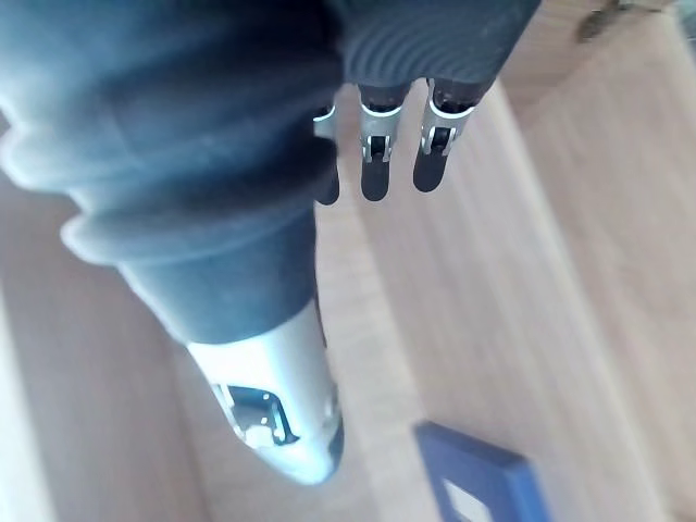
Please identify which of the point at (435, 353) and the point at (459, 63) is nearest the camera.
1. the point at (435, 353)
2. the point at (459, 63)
2
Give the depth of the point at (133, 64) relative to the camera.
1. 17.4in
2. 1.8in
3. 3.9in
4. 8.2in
2
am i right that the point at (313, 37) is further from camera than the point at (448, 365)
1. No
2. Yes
1
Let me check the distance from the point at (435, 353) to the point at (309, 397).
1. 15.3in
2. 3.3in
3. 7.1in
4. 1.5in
1
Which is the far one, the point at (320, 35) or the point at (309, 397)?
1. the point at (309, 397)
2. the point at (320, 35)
1
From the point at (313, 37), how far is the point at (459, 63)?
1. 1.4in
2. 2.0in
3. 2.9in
1
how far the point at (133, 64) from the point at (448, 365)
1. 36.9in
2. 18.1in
2
